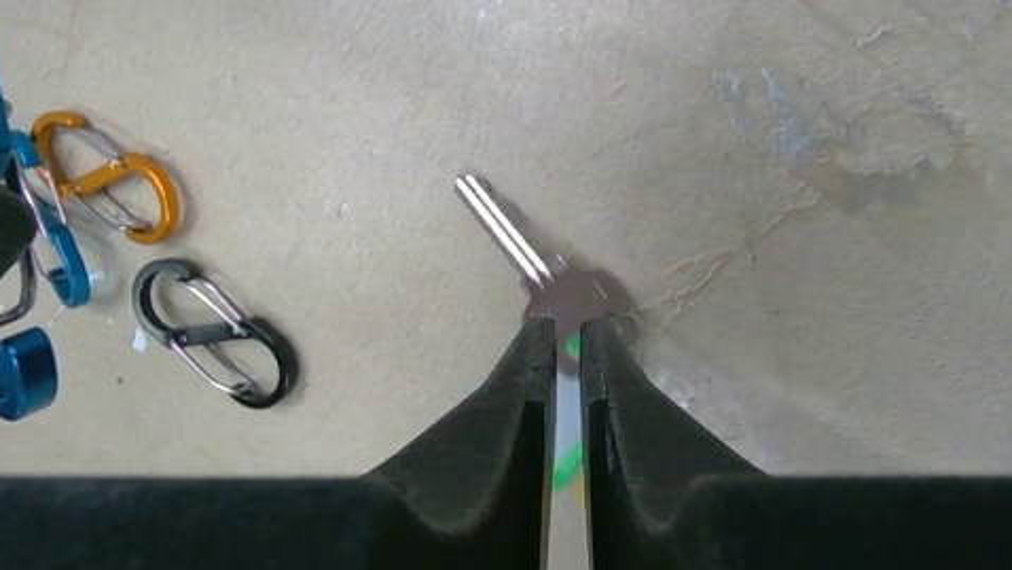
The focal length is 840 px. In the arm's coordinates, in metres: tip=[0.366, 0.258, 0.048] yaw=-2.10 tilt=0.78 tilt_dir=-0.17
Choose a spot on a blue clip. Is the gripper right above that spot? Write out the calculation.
Blue clip: at (73, 280)
Going straight down, the gripper lands at: (620, 294)
Error right in the picture ≈ -0.146 m
Error up in the picture ≈ -0.003 m
Picture right, in the arm's axes = (cos(yaw), sin(yaw)) = (cos(-2.10), sin(-2.10)) = (-0.505, -0.863)
Picture up, in the arm's axes = (-sin(yaw), cos(yaw)) = (0.863, -0.505)
Move = error right * picture right + error up * picture up = -0.146 * (-0.505, -0.863) + (-0.003) * (0.863, -0.505) = (0.071, 0.128) m
Target = tip + move = (0.366, 0.258) + (0.071, 0.128) = (0.437, 0.386) m
Length of the move = sqrt(0.071^2 + 0.128^2) = 0.146 m
Lined up (within 0.02 m)? 0.146 >= 0.02, so no
